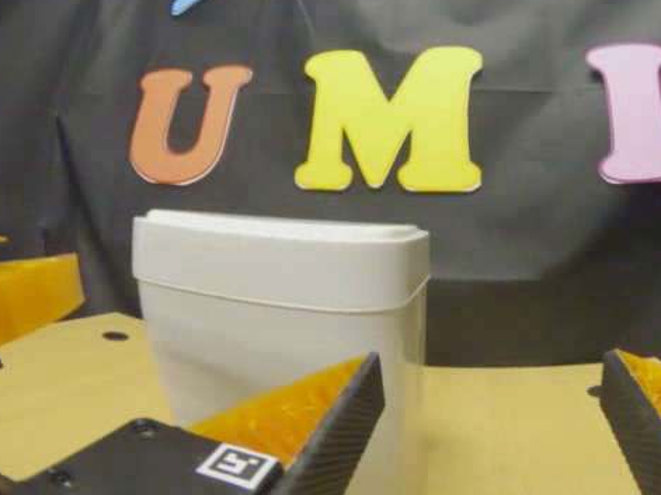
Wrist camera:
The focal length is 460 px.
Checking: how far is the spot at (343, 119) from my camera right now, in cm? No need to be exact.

83 centimeters, roughly.

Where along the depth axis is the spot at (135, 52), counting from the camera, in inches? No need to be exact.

Around 41 inches.

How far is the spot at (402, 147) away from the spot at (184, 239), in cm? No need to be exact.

59 centimeters or so.

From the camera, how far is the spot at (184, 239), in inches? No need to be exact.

12 inches from the camera.

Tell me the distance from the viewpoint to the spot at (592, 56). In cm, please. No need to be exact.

63 centimeters.

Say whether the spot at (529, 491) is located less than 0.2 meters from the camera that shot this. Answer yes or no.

no

